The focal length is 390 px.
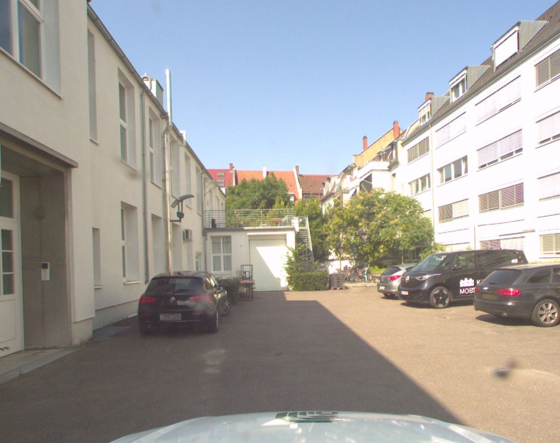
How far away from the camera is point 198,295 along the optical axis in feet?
27.6

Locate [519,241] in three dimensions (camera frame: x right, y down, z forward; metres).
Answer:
(14.14, 1.21, 21.86)

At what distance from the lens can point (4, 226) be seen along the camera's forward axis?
7.11 metres

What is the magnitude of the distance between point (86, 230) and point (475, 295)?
9238 millimetres

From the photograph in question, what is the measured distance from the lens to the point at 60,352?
7052mm

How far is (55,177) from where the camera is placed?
25.2 feet

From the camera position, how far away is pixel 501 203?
23.6m

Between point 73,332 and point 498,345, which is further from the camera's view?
point 73,332

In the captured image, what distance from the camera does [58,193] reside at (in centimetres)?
765

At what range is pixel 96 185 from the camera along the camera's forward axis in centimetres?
1015

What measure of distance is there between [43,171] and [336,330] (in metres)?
6.76

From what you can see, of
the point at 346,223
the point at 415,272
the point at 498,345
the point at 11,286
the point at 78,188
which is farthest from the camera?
the point at 346,223

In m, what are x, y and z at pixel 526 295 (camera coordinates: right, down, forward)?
(5.56, 1.63, 8.18)

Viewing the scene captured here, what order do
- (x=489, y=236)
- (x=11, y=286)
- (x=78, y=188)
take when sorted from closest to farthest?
(x=11, y=286), (x=78, y=188), (x=489, y=236)

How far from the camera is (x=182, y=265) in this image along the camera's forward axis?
18.4m

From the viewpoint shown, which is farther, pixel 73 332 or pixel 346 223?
pixel 346 223

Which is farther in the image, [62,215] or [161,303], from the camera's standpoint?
[161,303]

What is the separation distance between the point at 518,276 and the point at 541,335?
167cm

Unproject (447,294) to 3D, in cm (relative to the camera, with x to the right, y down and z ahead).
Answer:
(553, 234, 1211)

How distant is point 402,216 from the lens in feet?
99.1

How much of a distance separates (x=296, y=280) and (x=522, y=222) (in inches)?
531

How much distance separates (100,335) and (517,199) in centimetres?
2295

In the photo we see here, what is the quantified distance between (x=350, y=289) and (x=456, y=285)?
11.3m
